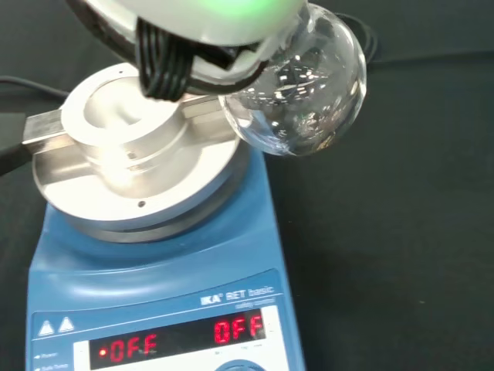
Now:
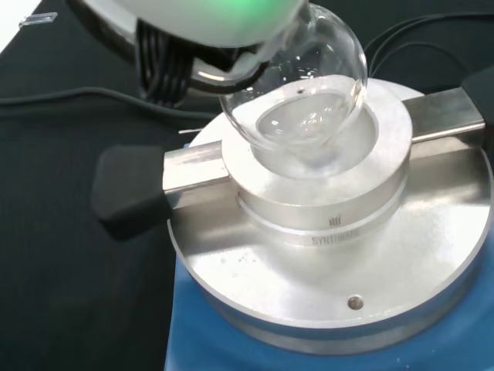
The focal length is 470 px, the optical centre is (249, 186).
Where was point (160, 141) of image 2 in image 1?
hidden
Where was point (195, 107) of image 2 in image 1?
hidden
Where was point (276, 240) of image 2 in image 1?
[101, 171]
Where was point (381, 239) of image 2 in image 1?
[167, 167]
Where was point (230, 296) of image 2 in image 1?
[67, 206]
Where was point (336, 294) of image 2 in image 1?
[133, 200]
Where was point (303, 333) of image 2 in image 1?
[112, 225]
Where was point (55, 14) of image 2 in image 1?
out of view
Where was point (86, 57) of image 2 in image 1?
out of view
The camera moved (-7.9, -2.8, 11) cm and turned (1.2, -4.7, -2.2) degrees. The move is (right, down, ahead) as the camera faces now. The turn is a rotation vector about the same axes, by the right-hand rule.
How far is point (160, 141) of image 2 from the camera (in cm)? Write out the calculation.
Match in image 1: hidden, so can't triangulate
Estimated depth ≈ 38.7 cm
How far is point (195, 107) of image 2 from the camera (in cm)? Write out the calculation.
Match in image 1: hidden, so can't triangulate
Estimated depth ≈ 40.6 cm
